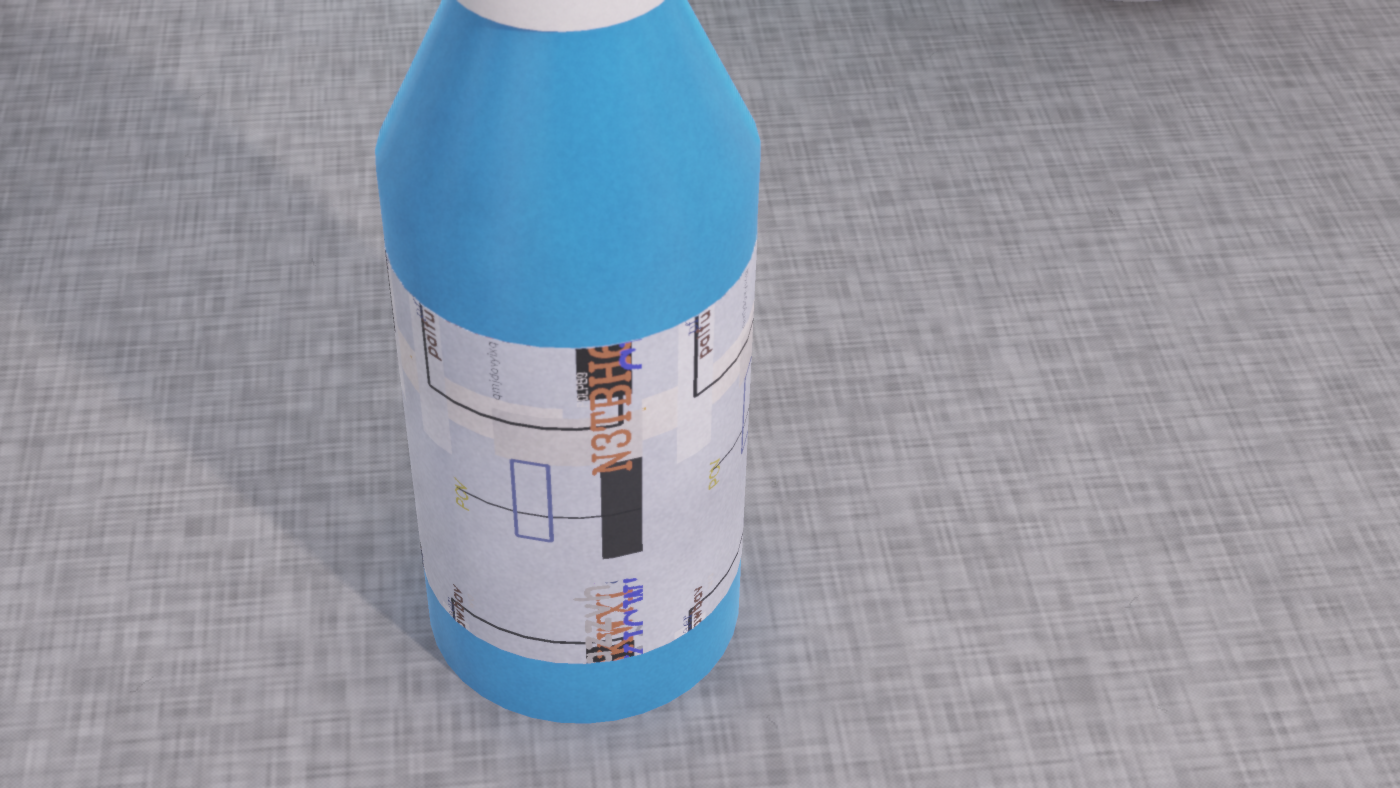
### Measure the straight-line distance from the surface at (741, 527) to the surface at (1124, 105). (in inches)
6.8 inches.

### From where the camera is, is the surface at (528, 174) the more distant one compared to the surface at (1124, 105)? (Y/N)
N.

### Depth of the surface at (1197, 631) from the viewer (inches)?
12.7 inches.

### Camera-to-surface at (622, 691) range (inches)?
11.9 inches.

### Please report the distance between the lens and the surface at (438, 239). (in inches)
9.7 inches.

### Please give distance of the surface at (438, 239) from the surface at (1197, 631). (in inches)
5.9 inches.

